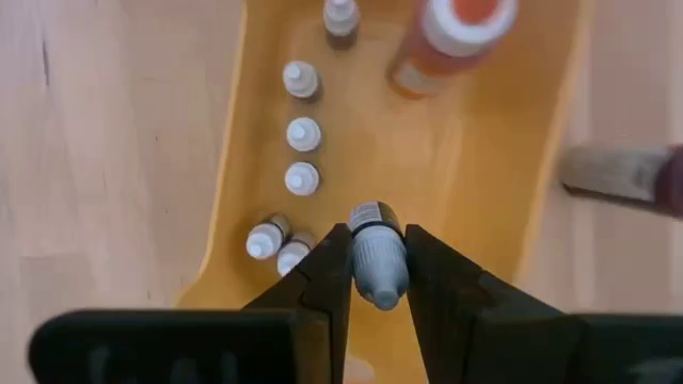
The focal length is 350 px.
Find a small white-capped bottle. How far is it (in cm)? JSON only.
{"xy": [269, 235], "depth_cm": 18.3}
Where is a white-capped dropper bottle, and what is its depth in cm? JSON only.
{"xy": [378, 249], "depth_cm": 9.3}
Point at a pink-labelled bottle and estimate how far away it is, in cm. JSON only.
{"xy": [456, 28], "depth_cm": 11.3}
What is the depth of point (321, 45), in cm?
20.7
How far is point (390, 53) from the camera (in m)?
0.21
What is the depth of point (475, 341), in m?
0.06
